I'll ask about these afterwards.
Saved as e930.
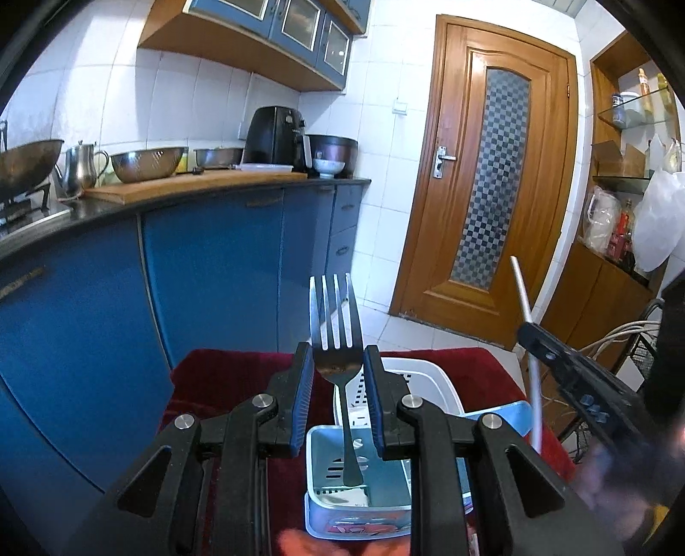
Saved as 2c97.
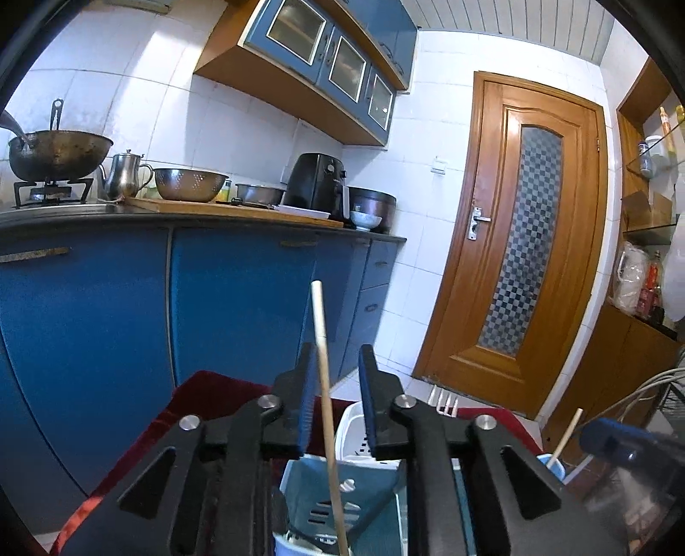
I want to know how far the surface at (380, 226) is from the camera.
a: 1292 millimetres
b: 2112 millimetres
a
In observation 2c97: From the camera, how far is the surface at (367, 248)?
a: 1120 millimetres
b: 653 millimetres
a
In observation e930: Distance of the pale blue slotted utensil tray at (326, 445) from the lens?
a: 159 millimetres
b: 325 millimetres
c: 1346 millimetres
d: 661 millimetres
a
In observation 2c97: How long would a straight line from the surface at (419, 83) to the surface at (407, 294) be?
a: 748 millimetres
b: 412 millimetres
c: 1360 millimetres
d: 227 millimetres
c
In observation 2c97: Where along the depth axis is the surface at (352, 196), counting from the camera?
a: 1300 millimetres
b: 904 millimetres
a
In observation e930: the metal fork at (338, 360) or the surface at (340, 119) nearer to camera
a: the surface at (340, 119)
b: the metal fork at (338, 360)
b
